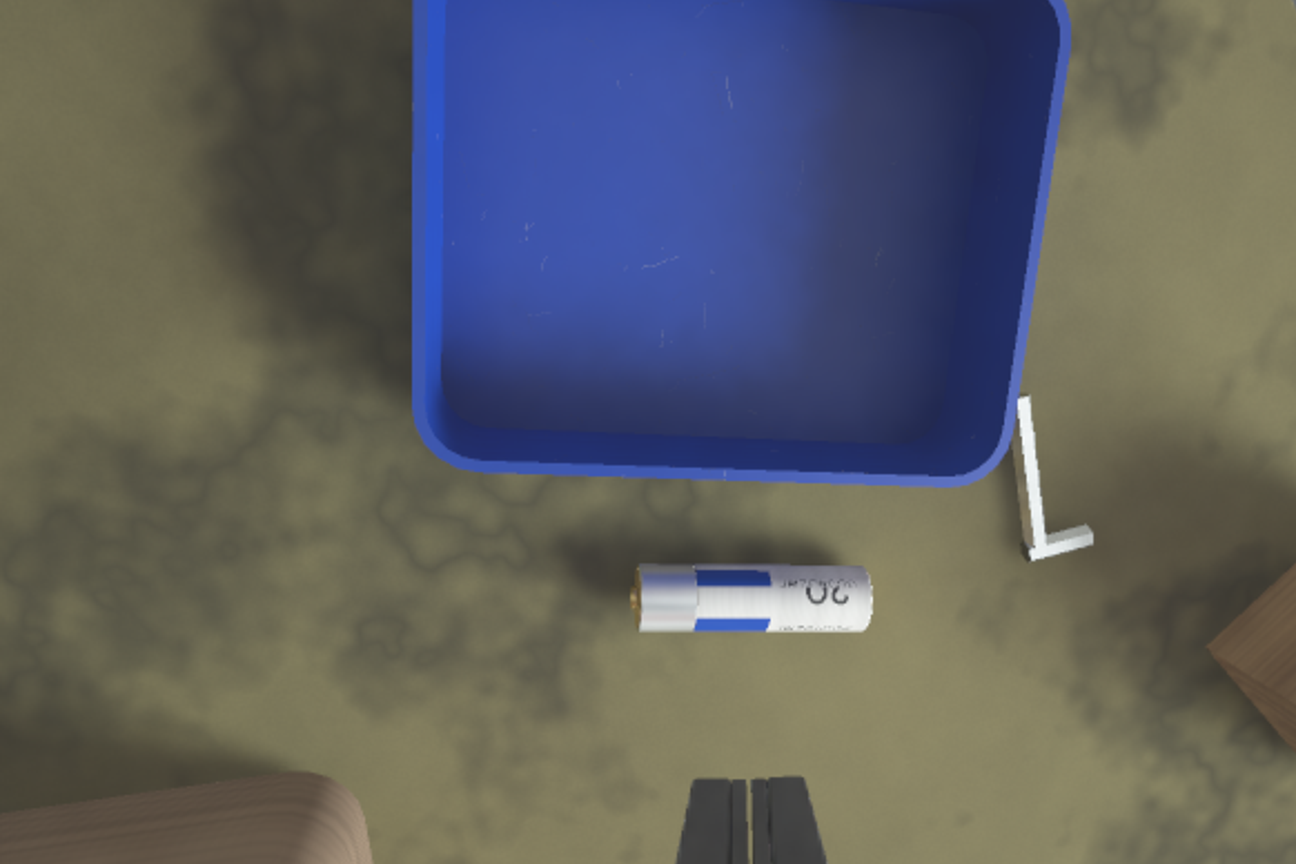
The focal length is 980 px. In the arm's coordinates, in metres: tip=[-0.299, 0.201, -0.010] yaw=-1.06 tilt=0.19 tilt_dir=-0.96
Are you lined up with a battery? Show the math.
Battery: at (749, 597)
Going straight down, the gripper lands at: (688, 652)
Gap right in the picture ≈ 0.012 m
Gap up in the picture ≈ 0.017 m
Picture right, in the arm's axes = (cos(yaw), sin(yaw)) = (cos(-1.06), sin(-1.06)) = (0.489, -0.872)
Picture up, in the arm's axes = (-sin(yaw), cos(yaw)) = (0.872, 0.489)
Move = gap right * picture right + gap up * picture up = 0.012 * (0.489, -0.872) + 0.017 * (0.872, 0.489) = (0.021, -0.002) m
New position = tip + move = (-0.299, 0.201) + (0.021, -0.002) = (-0.278, 0.199) m
Distance to move = sqrt(0.021^2 + (-0.002)^2) = 0.021 m
Lined up (within 0.02 m)? 0.021 >= 0.02, so no
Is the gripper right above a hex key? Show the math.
Hex key: at (1032, 495)
Going straight down, the gripper lands at: (688, 652)
Gap right in the picture ≈ 0.079 m
Gap up in the picture ≈ 0.031 m
Picture right, in the arm's axes = (cos(yaw), sin(yaw)) = (cos(-1.06), sin(-1.06)) = (0.489, -0.872)
Picture up, in the arm's axes = (-sin(yaw), cos(yaw)) = (0.872, 0.489)
Move = gap right * picture right + gap up * picture up = 0.079 * (0.489, -0.872) + 0.031 * (0.872, 0.489) = (0.066, -0.054) m
New position = tip + move = (-0.299, 0.201) + (0.066, -0.054) = (-0.233, 0.147) m
Distance to move = sqrt(0.066^2 + (-0.054)^2) = 0.085 m
Lined up (within 0.02 m)? 0.085 >= 0.02, so no
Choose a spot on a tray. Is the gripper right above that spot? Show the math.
Tray: at (727, 205)
Going straight down, the gripper lands at: (688, 652)
Gap right in the picture ≈ 0.012 m
Gap up in the picture ≈ 0.097 m
Picture right, in the arm's axes = (cos(yaw), sin(yaw)) = (cos(-1.06), sin(-1.06)) = (0.489, -0.872)
Picture up, in the arm's axes = (-sin(yaw), cos(yaw)) = (0.872, 0.489)
Move = gap right * picture right + gap up * picture up = 0.012 * (0.489, -0.872) + 0.097 * (0.872, 0.489) = (0.090, 0.037) m
New position = tip + move = (-0.299, 0.201) + (0.090, 0.037) = (-0.209, 0.238) m
Distance to move = sqrt(0.090^2 + 0.037^2) = 0.097 m
Lined up (within 0.02 m)? 0.097 >= 0.02, so no
